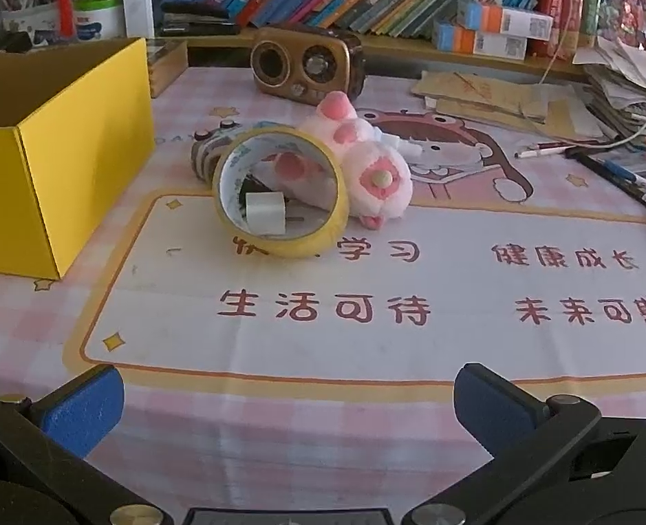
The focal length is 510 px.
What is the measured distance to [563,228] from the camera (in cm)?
41.5

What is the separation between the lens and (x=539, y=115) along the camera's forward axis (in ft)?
1.994

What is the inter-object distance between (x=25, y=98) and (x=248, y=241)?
31.9 cm

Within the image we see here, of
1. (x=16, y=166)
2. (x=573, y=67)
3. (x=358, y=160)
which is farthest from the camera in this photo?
(x=573, y=67)

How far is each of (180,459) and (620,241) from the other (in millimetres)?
394

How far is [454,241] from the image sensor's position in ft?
1.284

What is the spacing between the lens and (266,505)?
28.8cm

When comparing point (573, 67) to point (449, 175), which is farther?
point (573, 67)

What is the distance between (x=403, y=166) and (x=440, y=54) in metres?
0.434

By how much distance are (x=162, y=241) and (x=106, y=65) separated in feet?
0.484

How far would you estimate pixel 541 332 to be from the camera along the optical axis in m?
0.316

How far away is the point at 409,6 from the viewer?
28.71 inches

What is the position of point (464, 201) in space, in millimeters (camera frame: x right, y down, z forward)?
(125, -53, 440)

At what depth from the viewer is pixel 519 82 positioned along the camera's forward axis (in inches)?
28.41

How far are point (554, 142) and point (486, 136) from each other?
90mm

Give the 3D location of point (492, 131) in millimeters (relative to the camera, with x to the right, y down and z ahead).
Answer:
(203, -153, 574)

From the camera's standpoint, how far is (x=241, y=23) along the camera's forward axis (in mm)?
753

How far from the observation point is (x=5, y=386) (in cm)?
25.9

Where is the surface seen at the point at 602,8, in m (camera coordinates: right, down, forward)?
(0.453, -0.396, 0.658)

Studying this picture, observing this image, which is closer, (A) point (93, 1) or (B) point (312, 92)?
(B) point (312, 92)

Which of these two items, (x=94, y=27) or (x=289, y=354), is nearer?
(x=289, y=354)

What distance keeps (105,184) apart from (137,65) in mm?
118

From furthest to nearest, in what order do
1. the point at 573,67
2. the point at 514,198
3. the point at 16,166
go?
the point at 573,67 → the point at 514,198 → the point at 16,166
